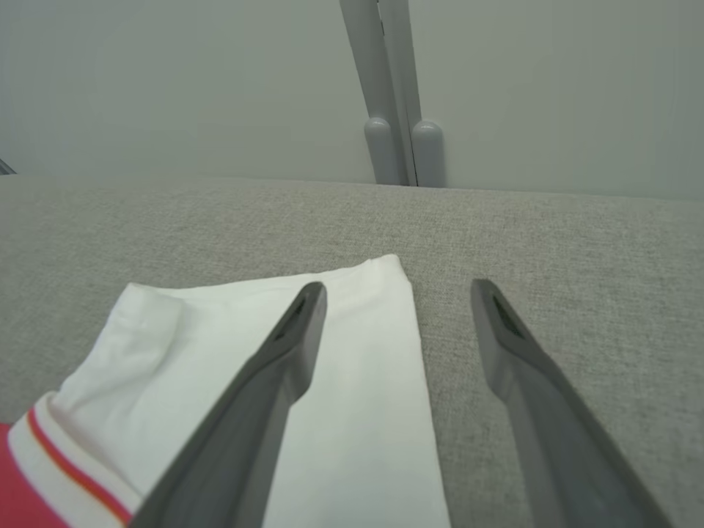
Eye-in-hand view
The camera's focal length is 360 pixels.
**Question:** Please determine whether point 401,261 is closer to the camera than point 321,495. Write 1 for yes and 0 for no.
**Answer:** 0

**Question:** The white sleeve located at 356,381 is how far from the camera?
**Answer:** 13.0 cm

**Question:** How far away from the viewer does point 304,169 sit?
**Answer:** 60.5 cm

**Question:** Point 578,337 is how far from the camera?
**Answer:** 12.5 cm

